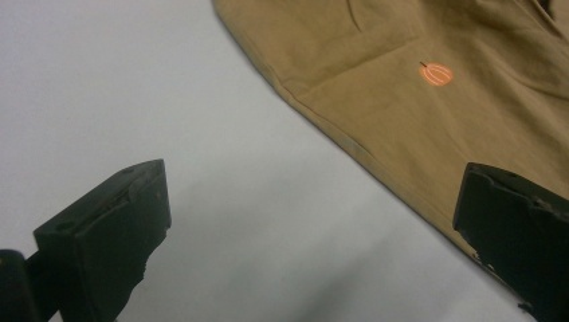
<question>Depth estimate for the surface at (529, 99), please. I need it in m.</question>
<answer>0.198 meters</answer>
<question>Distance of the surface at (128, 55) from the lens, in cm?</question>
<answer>19.4 centimeters</answer>
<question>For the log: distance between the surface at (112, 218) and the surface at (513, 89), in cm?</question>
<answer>25.1 centimeters</answer>
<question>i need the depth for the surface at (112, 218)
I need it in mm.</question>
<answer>62 millimeters</answer>
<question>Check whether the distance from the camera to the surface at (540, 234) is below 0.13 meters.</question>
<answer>Yes</answer>
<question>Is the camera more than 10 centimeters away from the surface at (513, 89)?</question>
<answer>Yes</answer>
